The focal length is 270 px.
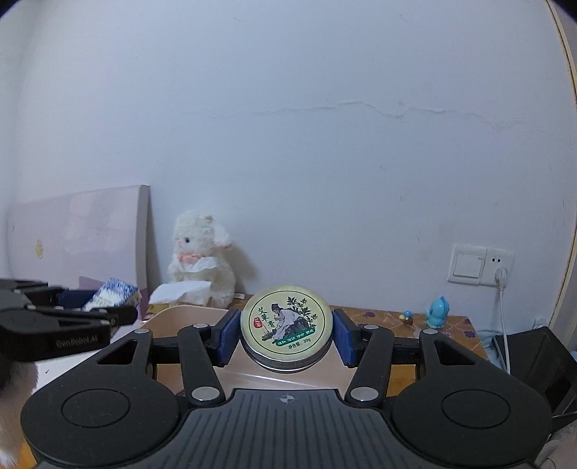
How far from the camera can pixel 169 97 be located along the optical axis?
1.928ft

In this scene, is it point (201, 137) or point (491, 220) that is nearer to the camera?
point (491, 220)

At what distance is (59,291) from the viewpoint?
18.1 cm

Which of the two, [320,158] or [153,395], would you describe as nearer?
[153,395]

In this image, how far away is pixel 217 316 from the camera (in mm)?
382

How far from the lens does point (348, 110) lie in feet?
1.615

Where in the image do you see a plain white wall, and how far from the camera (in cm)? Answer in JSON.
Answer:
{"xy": [324, 162], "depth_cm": 54.1}

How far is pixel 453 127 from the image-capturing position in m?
0.437

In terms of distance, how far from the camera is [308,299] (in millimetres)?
133

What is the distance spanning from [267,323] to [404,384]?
14.28 inches

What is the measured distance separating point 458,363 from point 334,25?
2.140 feet

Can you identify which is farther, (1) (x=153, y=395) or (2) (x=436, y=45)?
(2) (x=436, y=45)

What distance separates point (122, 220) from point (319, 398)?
0.784m

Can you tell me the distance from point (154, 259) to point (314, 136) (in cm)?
57.2

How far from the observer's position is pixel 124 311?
0.665 feet

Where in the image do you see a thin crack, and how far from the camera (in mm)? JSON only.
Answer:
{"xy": [397, 115], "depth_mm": 467}

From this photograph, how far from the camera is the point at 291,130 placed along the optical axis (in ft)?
1.764

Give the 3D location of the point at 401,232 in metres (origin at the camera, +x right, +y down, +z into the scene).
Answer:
(0.246, -0.045, 0.538)

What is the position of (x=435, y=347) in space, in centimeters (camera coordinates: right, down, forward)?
(5.0, 3.1, 7.6)
